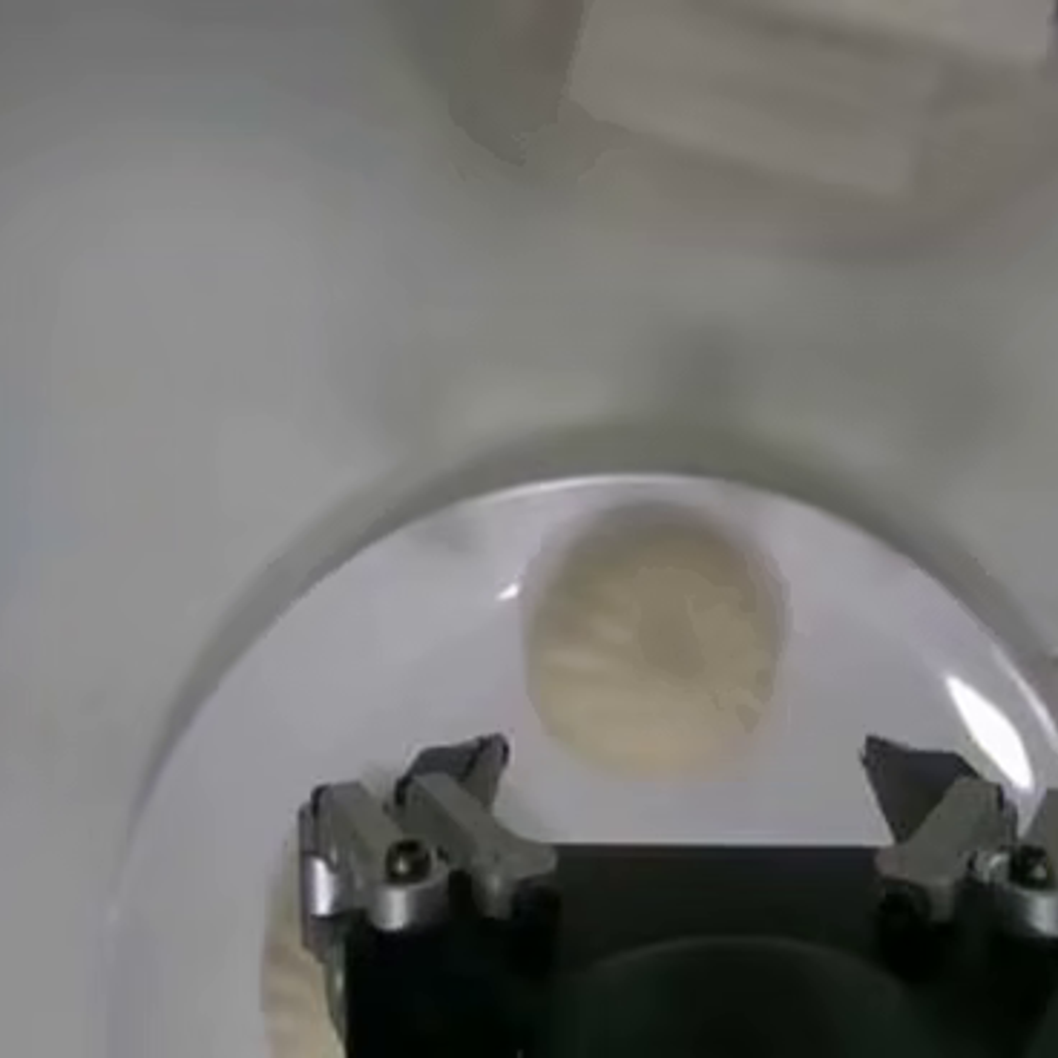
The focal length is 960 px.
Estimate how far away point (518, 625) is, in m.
0.312
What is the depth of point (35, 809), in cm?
30.3
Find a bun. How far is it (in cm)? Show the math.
Location: (654, 633)
Endpoints: (655, 501), (655, 777)
Apparent size = 777 - 501 = 276 px
Real size: about 8.6 cm
Depth = focal length * real size / apparent size = 960 * 8.6 / 276 = 29.9 cm
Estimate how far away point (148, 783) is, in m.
0.307
